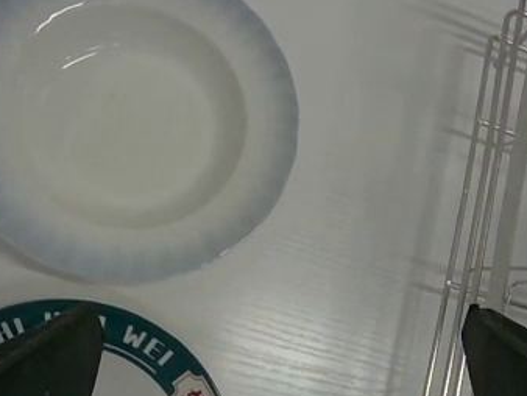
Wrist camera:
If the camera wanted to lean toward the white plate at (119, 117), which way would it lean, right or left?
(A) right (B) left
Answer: (B) left
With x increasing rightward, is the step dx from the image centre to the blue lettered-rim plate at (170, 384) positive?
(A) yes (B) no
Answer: (B) no
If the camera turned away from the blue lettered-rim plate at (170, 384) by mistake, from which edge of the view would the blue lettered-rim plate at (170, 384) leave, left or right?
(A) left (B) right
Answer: (A) left
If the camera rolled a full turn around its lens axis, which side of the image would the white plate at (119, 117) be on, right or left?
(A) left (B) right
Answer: (A) left
